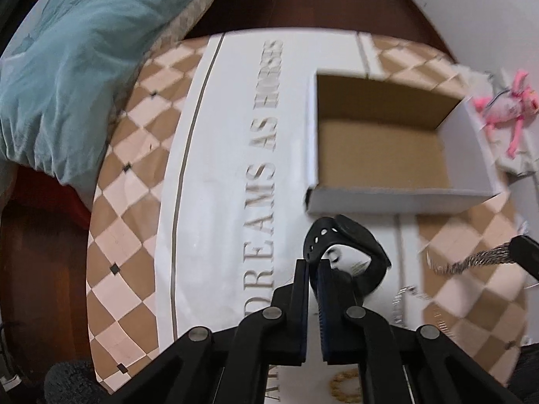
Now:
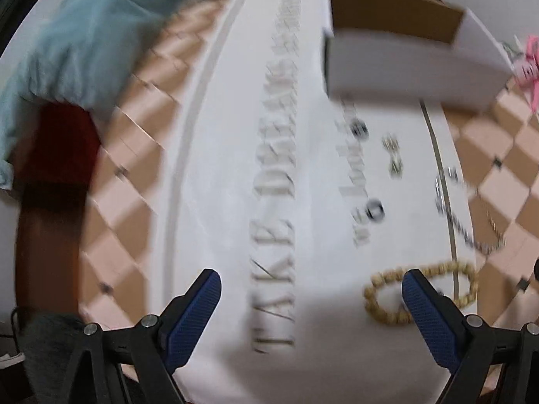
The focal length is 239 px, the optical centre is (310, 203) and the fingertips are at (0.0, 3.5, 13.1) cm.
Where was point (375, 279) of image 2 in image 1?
[338, 377]
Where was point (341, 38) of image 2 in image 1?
[323, 189]
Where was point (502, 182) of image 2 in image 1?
[459, 284]
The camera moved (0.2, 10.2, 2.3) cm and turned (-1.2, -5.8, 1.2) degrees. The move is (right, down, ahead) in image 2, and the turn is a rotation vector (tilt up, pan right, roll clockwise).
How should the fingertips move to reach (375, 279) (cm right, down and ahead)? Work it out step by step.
Same point in image 1: (338, 377)
Lens distortion: too large to triangulate
Estimated depth ≈ 15.2 cm
Right of the camera ≈ 4.4 cm
Down from the camera ≈ 5.2 cm
Offset = (right, down, depth) - fingertips = (4.4, 5.2, 15.2) - (0.0, 3.5, 13.1) = (4.4, 1.7, 2.1) cm
Would the fingertips close on that exact spot? no
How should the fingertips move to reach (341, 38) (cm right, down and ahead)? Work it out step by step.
Same point in image 1: (323, 189)
Lens distortion: too large to triangulate
Estimated depth ≈ 13.6 cm
Right of the camera ≈ 2.1 cm
Down from the camera ≈ -11.5 cm
Offset = (right, down, depth) - fingertips = (2.1, -11.5, 13.6) - (0.0, 3.5, 13.1) = (2.1, -15.0, 0.5) cm
Would the fingertips close on that exact spot? no
